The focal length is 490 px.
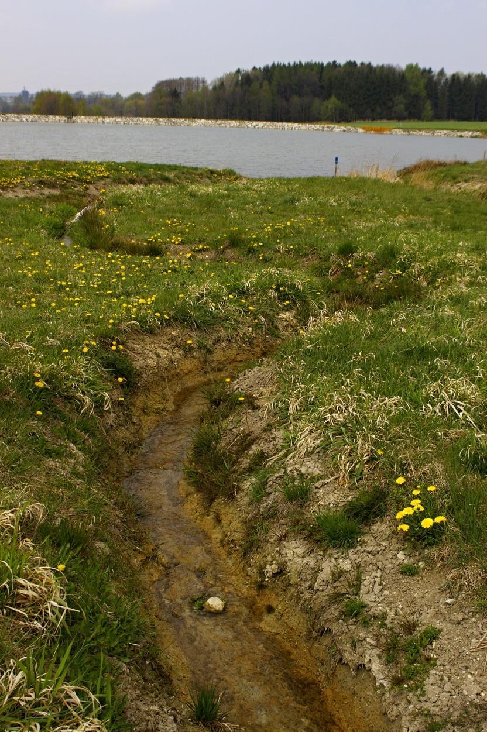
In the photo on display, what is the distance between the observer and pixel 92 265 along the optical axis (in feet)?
36.6

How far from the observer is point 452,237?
1355cm

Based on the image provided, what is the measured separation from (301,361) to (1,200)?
1267 cm

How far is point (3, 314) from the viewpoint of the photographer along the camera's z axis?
26.0ft

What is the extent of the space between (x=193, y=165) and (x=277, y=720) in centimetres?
3240

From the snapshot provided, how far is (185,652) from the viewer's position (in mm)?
4156

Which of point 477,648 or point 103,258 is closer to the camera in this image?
point 477,648

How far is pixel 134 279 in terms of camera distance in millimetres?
10477

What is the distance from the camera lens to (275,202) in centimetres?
1795

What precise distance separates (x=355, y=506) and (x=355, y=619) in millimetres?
1036

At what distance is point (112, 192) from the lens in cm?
1870

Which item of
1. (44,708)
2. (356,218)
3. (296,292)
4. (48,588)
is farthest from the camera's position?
(356,218)

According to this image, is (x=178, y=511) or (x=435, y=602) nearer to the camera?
(x=435, y=602)

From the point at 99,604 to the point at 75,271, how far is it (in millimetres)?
8310

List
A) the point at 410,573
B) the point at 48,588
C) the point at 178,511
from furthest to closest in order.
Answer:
1. the point at 178,511
2. the point at 410,573
3. the point at 48,588

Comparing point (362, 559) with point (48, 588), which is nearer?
point (48, 588)

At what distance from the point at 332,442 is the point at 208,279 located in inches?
223

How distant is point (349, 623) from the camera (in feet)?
13.7

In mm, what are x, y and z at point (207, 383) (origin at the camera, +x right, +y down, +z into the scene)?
(-608, 296, 8297)

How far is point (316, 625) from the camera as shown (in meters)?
4.37

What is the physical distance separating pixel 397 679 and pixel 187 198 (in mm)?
16977

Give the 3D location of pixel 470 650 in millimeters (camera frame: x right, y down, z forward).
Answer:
(1625, 2043, 3521)

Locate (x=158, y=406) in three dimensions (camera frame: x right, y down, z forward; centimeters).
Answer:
(-132, 64, 762)
